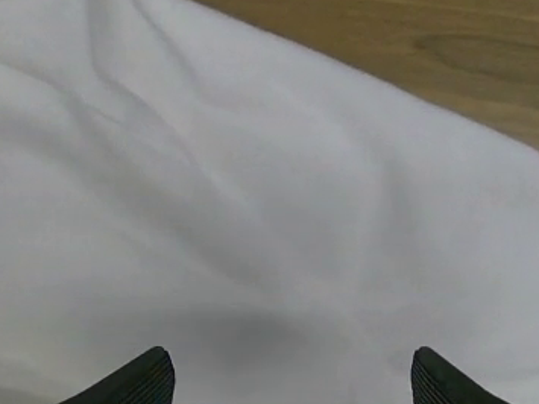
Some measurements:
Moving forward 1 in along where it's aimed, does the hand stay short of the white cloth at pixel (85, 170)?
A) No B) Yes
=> B) Yes
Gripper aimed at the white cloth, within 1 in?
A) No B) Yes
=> A) No
